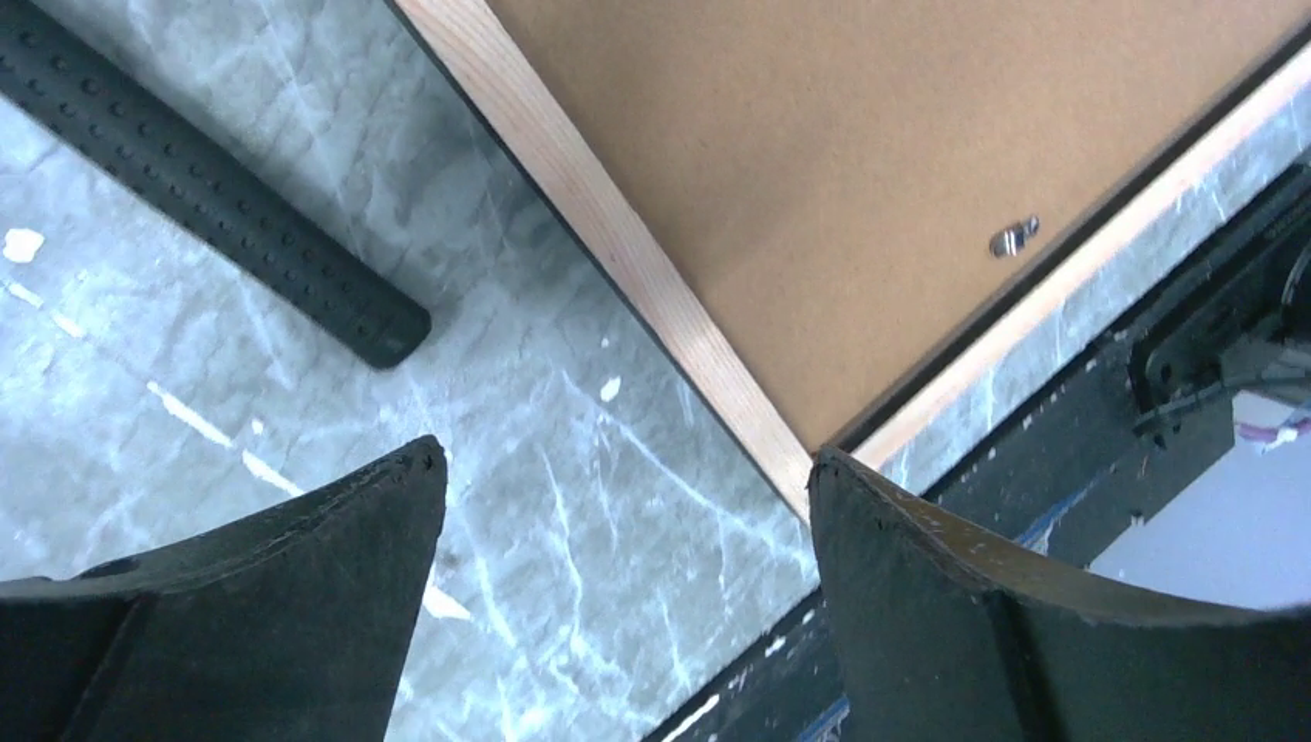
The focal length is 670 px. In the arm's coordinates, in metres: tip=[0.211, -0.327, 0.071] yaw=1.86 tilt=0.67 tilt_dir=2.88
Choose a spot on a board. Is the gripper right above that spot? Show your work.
Board: at (866, 139)
Going straight down, the gripper lands at: (561, 376)
Offset right in the image ≈ 0.090 m
Offset up in the image ≈ 0.068 m
Image right, in the arm's axes = (cos(yaw), sin(yaw)) = (cos(1.86), sin(1.86)) = (-0.285, 0.958)
Image up, in the arm's axes = (-sin(yaw), cos(yaw)) = (-0.958, -0.285)
Move = offset right * image right + offset up * image up = 0.090 * (-0.285, 0.958) + 0.068 * (-0.958, -0.285) = (-0.091, 0.067) m
Goal = tip + move = (0.211, -0.327) + (-0.091, 0.067) = (0.120, -0.260) m
Distance to move = sqrt((-0.091)^2 + 0.067^2) = 0.113 m
Lined up (within 0.02 m)? 0.113 >= 0.02, so no
